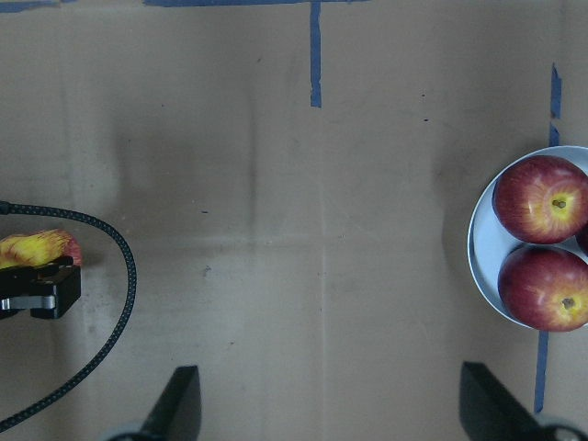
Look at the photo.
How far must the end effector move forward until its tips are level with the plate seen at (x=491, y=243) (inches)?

11 in

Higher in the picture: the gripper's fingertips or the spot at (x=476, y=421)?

The gripper's fingertips

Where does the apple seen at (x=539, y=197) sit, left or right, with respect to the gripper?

Right

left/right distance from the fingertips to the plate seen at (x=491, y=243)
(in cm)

Right 18 cm

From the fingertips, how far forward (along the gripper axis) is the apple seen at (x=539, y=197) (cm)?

21 cm

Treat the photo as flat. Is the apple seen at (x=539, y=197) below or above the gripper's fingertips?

Above

